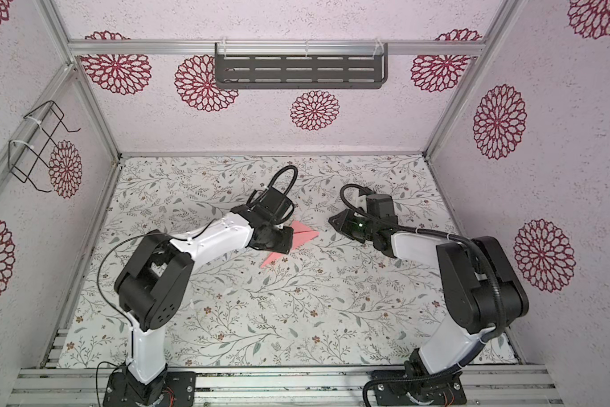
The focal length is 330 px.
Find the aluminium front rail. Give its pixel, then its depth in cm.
(50, 390), 76.6 cm
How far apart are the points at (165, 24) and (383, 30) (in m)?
0.608
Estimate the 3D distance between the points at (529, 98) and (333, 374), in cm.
83.5
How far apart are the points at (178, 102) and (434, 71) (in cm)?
82.3
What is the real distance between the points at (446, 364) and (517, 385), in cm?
34.2
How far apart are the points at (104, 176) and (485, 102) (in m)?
1.296
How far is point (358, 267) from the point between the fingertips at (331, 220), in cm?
15.3
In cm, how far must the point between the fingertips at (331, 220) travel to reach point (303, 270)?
17.0
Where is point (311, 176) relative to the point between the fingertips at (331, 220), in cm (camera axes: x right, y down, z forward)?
-2.9, -13.5, 19.2
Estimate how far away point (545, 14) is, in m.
0.781
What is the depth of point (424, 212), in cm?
107.4
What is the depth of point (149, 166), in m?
1.204
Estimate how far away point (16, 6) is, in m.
0.768
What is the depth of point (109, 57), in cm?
98.7
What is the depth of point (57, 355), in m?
0.811
